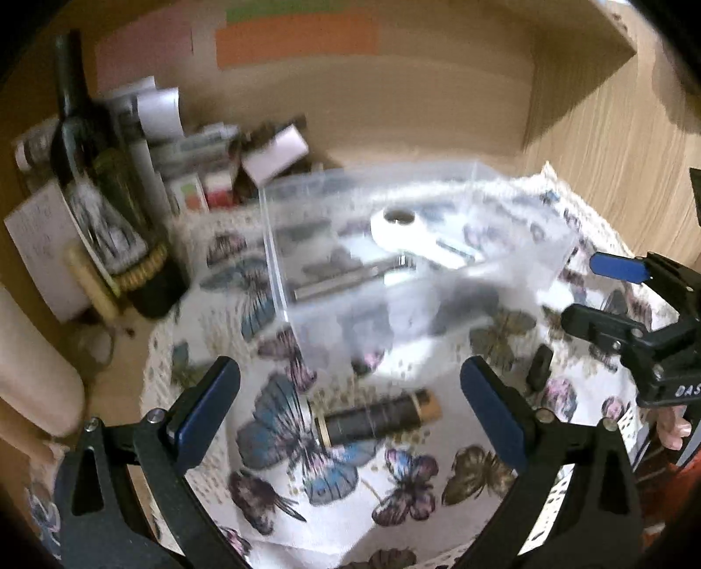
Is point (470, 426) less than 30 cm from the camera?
Yes

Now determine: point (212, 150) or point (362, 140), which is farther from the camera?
Point (362, 140)

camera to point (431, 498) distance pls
Around 11.5 cm

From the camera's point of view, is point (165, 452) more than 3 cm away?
Yes

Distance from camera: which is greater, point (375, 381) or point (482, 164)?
Point (482, 164)

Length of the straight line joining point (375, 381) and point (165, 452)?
Around 14.2 cm

